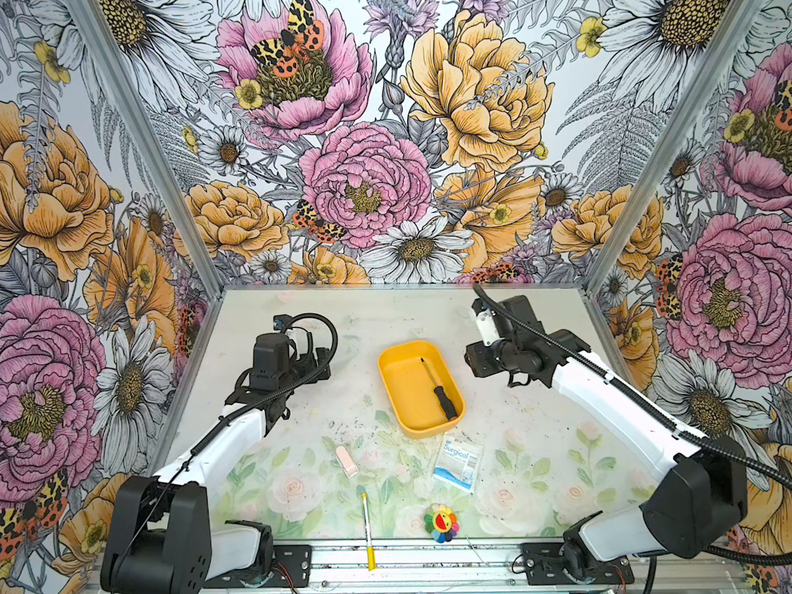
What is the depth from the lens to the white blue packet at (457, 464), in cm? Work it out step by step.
Opposite edges: (435, 458), (479, 470)
Real size ≈ 9.8 cm
Apparent size = sqrt((479 - 435)^2 + (470 - 458)^2) = 46 px
Focal length ≈ 390 px
Distance from the camera = focal length * real size / apparent size = 390 * 9.8 / 46 = 83.1 cm
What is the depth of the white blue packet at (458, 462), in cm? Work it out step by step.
Opposite edges: (452, 485), (464, 439)
Real size ≈ 10.3 cm
Apparent size = sqrt((464 - 452)^2 + (485 - 439)^2) = 48 px
Distance from the camera = focal length * real size / apparent size = 390 * 10.3 / 48 = 83.7 cm
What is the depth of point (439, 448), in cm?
90.4
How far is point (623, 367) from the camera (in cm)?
111.0
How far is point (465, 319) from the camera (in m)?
1.171
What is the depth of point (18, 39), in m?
0.606
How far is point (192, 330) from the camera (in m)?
1.158
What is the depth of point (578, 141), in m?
0.934
